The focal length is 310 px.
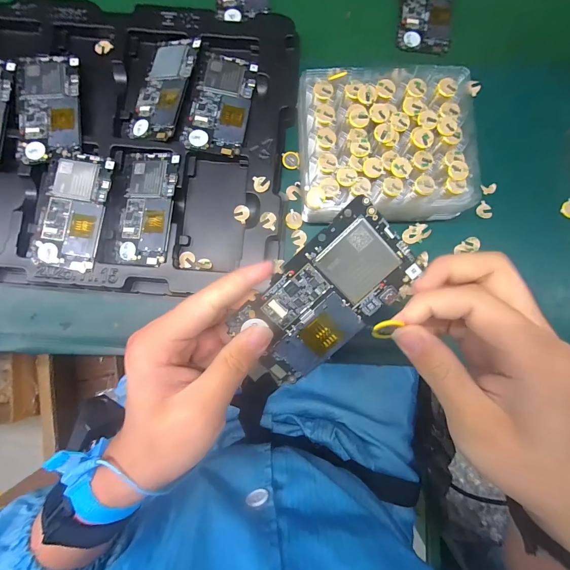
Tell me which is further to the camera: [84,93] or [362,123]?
[84,93]

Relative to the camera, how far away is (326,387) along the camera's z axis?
48.0cm

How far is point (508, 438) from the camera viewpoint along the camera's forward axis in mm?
159

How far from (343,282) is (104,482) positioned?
0.203 meters

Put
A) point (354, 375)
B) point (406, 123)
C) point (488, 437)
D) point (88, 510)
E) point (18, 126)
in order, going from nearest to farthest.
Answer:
point (488, 437), point (88, 510), point (406, 123), point (18, 126), point (354, 375)

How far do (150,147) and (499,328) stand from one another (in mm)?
365

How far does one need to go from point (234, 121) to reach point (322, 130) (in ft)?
0.348

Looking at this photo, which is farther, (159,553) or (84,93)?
(84,93)

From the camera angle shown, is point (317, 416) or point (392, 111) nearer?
point (392, 111)

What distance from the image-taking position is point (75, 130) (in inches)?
13.28

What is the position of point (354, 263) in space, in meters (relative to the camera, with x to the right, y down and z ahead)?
(0.045, -0.014, 0.199)

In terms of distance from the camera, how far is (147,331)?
7.20 inches

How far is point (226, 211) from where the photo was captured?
0.346 m

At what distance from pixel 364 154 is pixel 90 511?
0.360 meters

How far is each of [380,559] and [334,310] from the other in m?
0.184

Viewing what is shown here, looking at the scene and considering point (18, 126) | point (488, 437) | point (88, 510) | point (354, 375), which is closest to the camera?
point (488, 437)

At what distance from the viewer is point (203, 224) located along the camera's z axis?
1.130ft

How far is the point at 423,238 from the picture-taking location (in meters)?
0.351

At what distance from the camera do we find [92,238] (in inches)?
12.71

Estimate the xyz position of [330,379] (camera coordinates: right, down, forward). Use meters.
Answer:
(0.073, 0.149, 0.483)

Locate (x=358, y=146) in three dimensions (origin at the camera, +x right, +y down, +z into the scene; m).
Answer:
(0.072, -0.136, 0.300)

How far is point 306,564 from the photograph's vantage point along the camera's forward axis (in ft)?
0.682

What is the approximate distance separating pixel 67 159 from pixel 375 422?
1.727 ft
